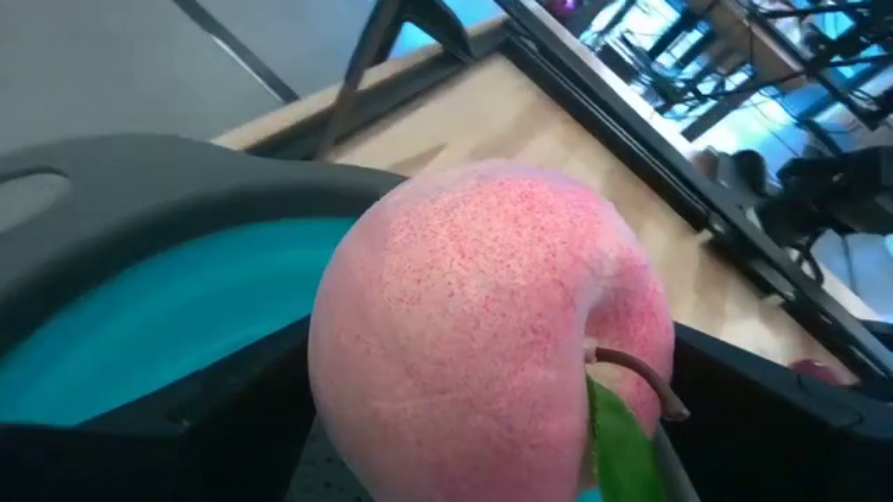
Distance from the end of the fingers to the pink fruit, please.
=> The pink fruit is 4.2cm away.
